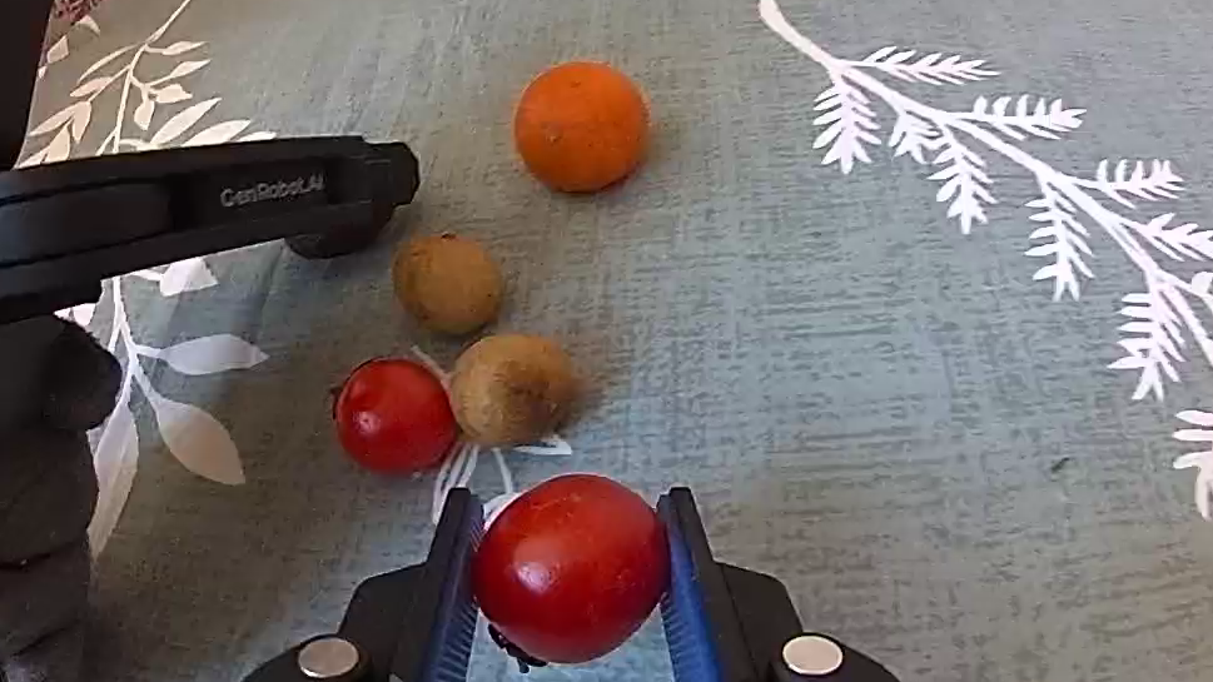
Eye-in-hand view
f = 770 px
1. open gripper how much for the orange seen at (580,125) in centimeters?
around 4.0 centimeters
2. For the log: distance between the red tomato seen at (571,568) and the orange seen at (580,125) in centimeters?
around 14.1 centimeters
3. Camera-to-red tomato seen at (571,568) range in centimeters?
around 10.2 centimeters
